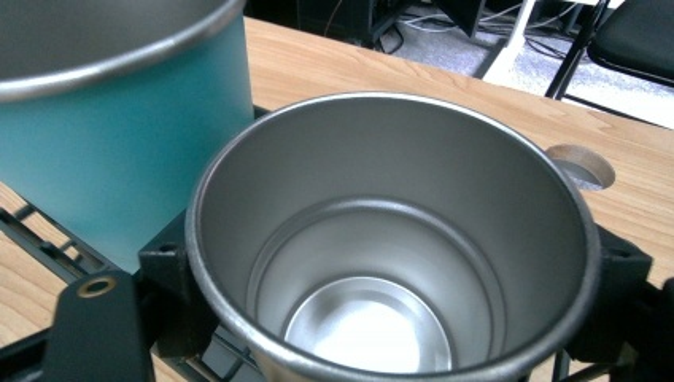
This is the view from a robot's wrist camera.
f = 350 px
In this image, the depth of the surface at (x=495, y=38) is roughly 172 centimeters.
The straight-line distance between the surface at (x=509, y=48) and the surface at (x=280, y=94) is 160 centimeters.
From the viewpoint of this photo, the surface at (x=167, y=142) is 8 centimeters away.
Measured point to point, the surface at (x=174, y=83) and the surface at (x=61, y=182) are 3 centimeters apart.
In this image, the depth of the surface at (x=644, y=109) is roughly 132 centimeters.
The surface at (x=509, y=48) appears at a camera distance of 157 centimeters.
